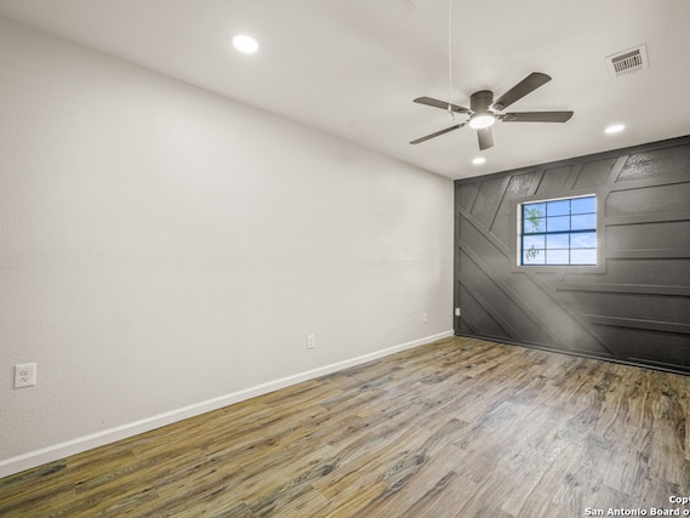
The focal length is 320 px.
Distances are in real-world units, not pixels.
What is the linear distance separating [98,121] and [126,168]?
0.32 meters

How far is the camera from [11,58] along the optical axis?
200 cm

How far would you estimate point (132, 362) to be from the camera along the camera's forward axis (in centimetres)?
235

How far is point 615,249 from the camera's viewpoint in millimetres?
3732

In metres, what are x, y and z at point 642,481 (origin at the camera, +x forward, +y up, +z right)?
(1.69, -1.22, 1.64)

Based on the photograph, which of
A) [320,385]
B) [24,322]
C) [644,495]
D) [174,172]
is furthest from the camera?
[320,385]

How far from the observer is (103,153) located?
2.26m

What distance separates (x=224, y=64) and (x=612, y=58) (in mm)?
2718

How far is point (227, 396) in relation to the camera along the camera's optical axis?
277cm

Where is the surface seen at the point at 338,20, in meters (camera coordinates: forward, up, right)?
(1.92, 1.42, -0.03)

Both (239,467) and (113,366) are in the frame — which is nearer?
(239,467)

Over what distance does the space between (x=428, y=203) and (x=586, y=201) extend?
2.06 meters

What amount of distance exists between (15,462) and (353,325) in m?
2.73

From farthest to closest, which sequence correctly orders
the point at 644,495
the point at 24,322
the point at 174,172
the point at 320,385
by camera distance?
the point at 320,385 → the point at 174,172 → the point at 24,322 → the point at 644,495

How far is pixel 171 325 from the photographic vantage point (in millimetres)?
2520

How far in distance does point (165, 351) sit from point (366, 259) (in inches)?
90.0

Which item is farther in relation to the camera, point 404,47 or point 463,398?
point 463,398

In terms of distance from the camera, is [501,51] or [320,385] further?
[320,385]

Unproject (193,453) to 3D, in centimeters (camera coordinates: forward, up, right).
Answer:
(210, -123, -95)

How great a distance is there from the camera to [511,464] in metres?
1.88

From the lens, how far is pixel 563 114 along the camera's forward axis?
226 centimetres

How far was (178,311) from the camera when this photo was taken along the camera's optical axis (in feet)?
8.39

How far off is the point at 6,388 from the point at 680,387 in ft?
17.5
